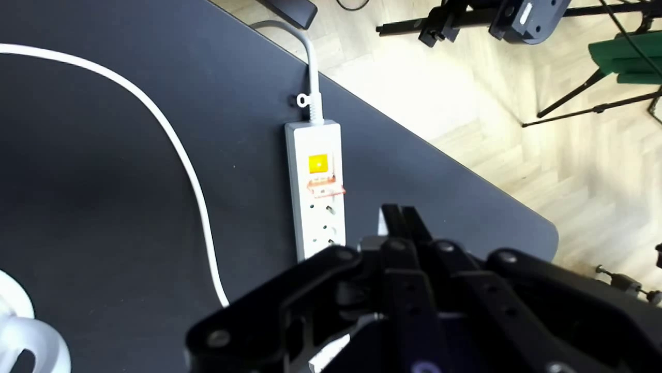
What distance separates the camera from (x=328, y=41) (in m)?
1.17

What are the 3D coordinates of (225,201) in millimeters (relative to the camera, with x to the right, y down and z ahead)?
(-114, 15, 405)

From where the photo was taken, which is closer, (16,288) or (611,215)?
(16,288)

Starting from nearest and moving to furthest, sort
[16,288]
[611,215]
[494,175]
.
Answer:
[16,288], [494,175], [611,215]

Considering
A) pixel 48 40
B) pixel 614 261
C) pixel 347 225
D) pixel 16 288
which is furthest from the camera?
pixel 614 261

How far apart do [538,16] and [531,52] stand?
4.107 feet

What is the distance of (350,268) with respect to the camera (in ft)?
0.38

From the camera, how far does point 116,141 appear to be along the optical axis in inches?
13.76

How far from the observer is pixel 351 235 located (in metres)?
0.48

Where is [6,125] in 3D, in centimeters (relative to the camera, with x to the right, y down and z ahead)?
(-27.0, -5.2, 31.5)

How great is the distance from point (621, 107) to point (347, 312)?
84.25 inches

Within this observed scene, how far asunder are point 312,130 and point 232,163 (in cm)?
9.2

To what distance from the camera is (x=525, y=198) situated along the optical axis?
169.6cm

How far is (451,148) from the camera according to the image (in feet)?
4.80

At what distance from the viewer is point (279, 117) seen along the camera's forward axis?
15.62 inches

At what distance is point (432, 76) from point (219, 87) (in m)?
1.11

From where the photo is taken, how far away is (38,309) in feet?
1.22

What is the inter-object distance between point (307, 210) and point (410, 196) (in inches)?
6.23

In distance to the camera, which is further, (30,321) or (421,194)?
(421,194)

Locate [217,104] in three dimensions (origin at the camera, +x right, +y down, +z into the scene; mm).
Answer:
(-112, -81, 371)

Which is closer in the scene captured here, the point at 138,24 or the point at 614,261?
the point at 138,24

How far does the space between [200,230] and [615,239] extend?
7.691ft

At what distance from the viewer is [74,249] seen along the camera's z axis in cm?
36.7
